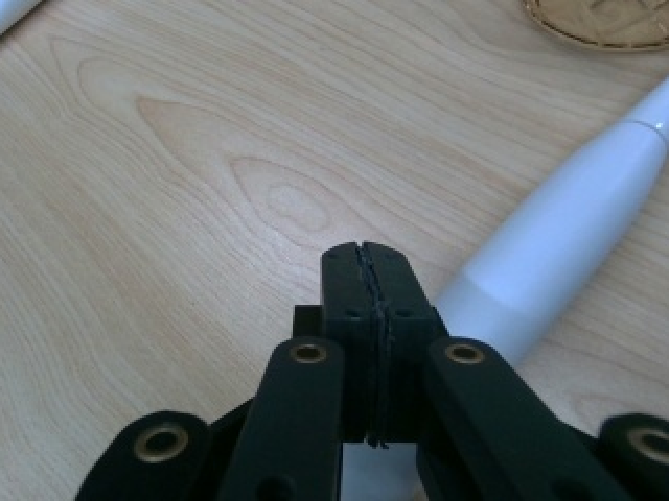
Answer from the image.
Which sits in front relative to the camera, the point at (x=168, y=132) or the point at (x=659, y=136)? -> point at (x=659, y=136)
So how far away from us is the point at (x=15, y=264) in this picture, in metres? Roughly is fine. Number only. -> 0.16
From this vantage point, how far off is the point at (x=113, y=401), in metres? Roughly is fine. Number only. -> 0.13
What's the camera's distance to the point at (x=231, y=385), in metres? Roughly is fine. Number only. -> 0.13
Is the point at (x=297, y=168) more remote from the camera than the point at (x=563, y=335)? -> yes
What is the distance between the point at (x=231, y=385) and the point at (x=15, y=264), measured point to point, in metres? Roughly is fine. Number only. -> 0.09
